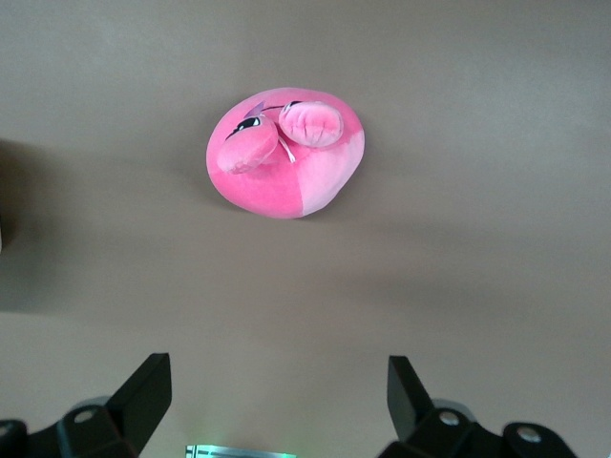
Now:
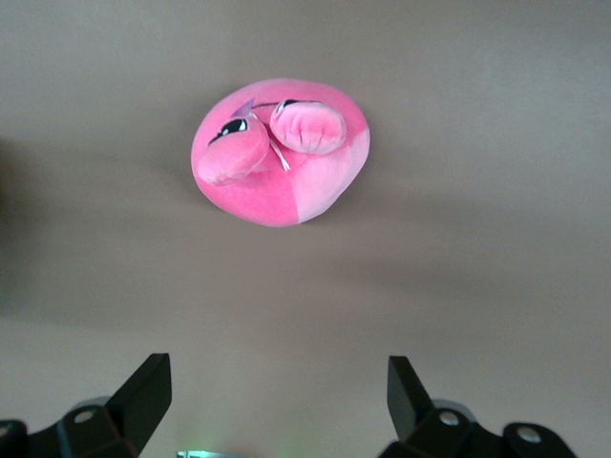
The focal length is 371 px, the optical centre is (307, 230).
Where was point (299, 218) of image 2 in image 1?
[303, 208]
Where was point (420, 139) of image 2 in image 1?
[410, 142]
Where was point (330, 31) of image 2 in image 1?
[328, 47]
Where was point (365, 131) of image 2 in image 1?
[360, 132]
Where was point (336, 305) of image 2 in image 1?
[337, 298]
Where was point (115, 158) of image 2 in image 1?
[134, 162]
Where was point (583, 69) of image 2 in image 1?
[552, 78]
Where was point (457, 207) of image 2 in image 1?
[446, 204]
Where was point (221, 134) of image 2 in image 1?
[237, 129]
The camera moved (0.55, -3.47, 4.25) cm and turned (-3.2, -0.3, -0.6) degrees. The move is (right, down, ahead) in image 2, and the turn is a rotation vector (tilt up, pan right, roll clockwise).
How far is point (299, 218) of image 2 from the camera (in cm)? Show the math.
In image 1: (303, 208)
Lens distortion: small
Corrected for the turn = (303, 208) rotated by (3.2, 0.3, 0.6) degrees = (305, 187)
Shift in y = 187 − 218 = -31 px
Pixels from centre = 187 − 230 = -43 px
Depth = (focal length × move down − pixels from centre × move ahead) ÷ shift = (371 × (-3.47) − (-43) × 4.25) ÷ (-31) = (-1287.37 − (-182.75)) ÷ (-31) = -1104.62 ÷ (-31) = 35.6 cm
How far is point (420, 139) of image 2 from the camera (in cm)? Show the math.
In image 1: (410, 142)
Lens distortion: small
Corrected for the turn = (410, 142) rotated by (3.2, 0.3, 0.6) degrees = (415, 121)
Shift in y = 121 − 139 = -18 px
Pixels from centre = 121 − 230 = -109 px
Depth = (focal length × move down − pixels from centre × move ahead) ÷ shift = (371 × (-3.47) − (-109) × 4.25) ÷ (-18) = (-1287.37 − (-463.25)) ÷ (-18) = -824.12 ÷ (-18) = 45.8 cm
